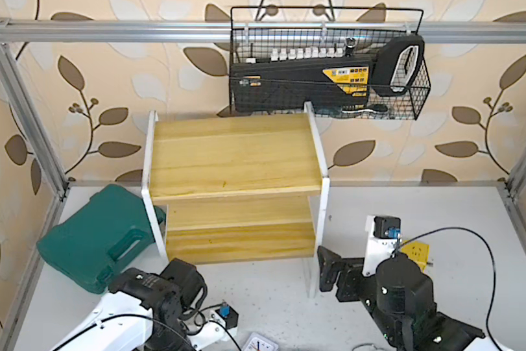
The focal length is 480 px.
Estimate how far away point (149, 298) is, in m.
0.583
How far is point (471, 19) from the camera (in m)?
0.926
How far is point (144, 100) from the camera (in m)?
1.075
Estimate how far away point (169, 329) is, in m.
0.630
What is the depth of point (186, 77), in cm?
102.6
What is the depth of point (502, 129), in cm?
113.4
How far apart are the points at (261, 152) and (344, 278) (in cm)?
25.9
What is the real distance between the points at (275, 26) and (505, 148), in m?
0.663
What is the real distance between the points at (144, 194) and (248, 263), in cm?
25.9
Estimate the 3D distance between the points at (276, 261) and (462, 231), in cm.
34.8
